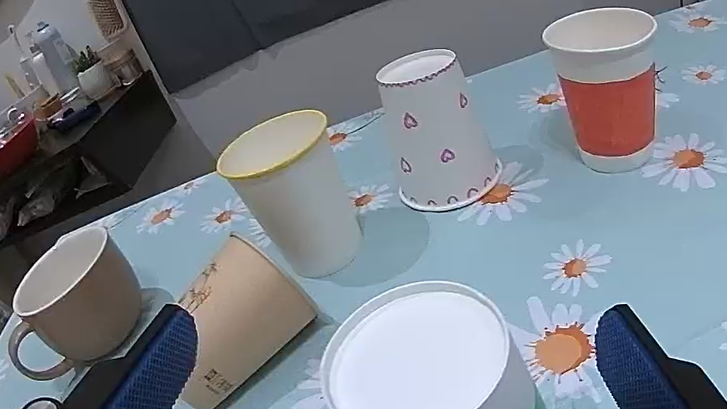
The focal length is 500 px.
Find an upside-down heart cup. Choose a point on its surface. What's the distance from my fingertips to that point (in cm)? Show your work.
Where the fingertips would meet: pixel (391, 299), depth ≈ 13.1 cm
Upside-down heart cup: pixel (439, 134), depth ≈ 30.9 cm
Forward = object depth - fingertip depth = 30.9 - 13.1 = 17.8 cm
Right of the fingertips ≈ 2.9 cm
Down from the fingertips ≈ -5.7 cm
Total distance = √(forward² + right² + down²) = √(17.8² + 2.9² + (-5.7)²) = 18.9 cm
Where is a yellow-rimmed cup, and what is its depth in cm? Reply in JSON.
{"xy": [298, 202], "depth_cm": 28.1}
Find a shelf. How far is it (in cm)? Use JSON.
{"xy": [56, 162], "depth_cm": 73.6}
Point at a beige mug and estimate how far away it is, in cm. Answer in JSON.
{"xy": [72, 299], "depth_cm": 27.3}
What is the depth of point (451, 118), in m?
0.307
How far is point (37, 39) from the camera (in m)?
0.872
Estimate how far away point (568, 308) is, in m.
0.228
